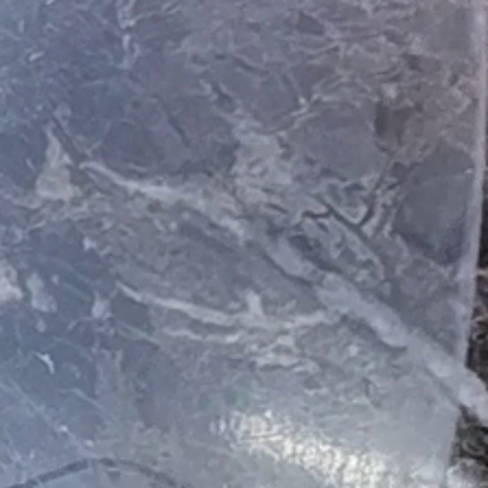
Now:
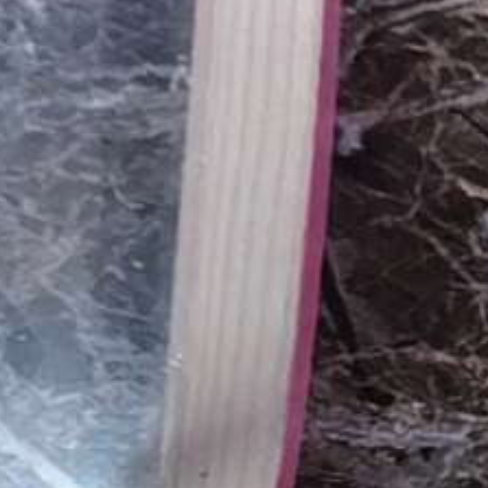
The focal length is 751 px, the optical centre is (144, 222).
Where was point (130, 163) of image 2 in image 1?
out of view
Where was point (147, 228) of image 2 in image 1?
out of view
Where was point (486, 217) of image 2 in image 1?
out of view
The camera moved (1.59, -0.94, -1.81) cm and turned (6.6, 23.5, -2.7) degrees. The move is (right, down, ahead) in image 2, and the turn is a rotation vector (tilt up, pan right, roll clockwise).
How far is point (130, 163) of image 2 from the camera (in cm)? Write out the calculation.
Match in image 1: out of view, so can't triangulate
Depth by eye ≈ 11.9 cm
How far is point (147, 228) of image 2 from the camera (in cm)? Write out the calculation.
Match in image 1: out of view, so can't triangulate
Depth by eye ≈ 11.8 cm
